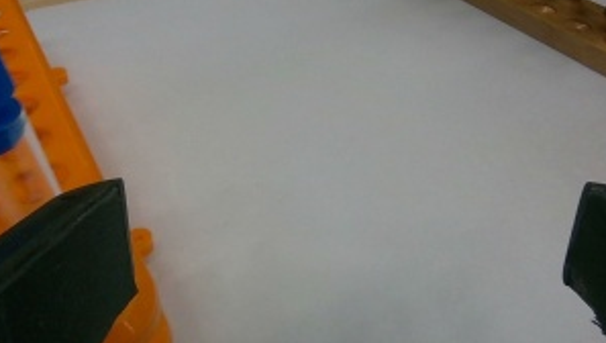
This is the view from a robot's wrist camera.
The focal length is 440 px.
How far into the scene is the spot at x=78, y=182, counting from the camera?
About 5.6 inches
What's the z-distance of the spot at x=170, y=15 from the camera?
About 13.3 inches
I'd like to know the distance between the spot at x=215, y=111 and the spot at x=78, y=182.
About 4.8 inches
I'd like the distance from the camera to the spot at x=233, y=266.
About 7.1 inches
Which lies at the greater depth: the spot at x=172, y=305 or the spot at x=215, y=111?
The spot at x=215, y=111
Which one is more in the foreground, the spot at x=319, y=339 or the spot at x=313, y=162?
The spot at x=319, y=339
